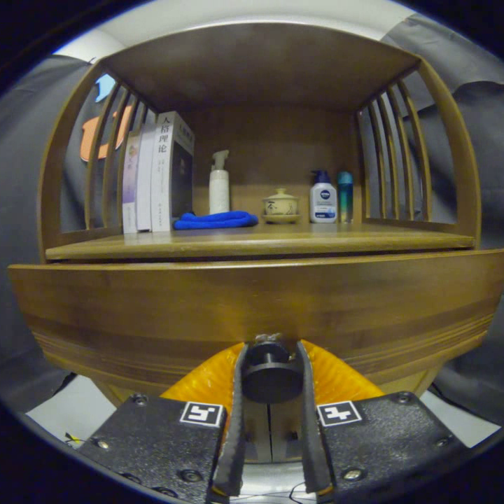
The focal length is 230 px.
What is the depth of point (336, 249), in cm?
17.7
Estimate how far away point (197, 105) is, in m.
0.412
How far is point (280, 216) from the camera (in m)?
0.445
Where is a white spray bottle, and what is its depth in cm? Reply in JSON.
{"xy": [219, 183], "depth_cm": 44.5}
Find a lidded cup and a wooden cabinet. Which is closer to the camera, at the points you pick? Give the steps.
Lidded cup: pixel (281, 206), depth ≈ 44.1 cm
Wooden cabinet: pixel (269, 175), depth ≈ 49.9 cm
Compare the depths: 44.1 < 49.9
Closer: lidded cup
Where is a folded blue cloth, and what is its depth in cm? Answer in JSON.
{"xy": [215, 220], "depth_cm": 37.6}
